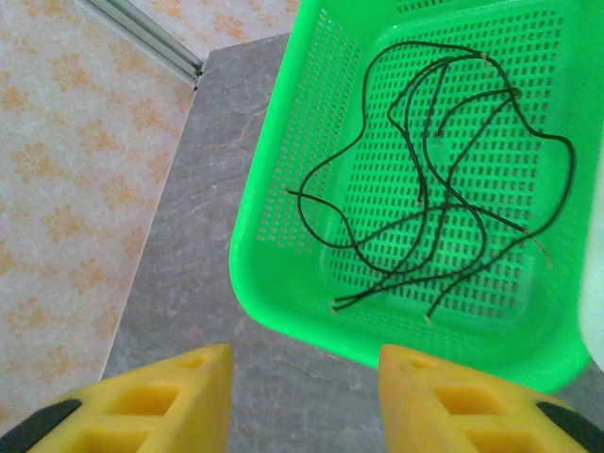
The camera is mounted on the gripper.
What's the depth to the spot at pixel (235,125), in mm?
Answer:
Looks like 530 mm.
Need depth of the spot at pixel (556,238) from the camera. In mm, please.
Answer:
245 mm from the camera.
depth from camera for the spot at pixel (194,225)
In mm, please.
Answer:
Somewhere near 521 mm.
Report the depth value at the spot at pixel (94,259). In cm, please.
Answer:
Roughly 59.5 cm.
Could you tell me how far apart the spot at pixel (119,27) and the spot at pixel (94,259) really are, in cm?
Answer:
Looks like 36.8 cm.
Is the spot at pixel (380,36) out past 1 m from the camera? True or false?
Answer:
False
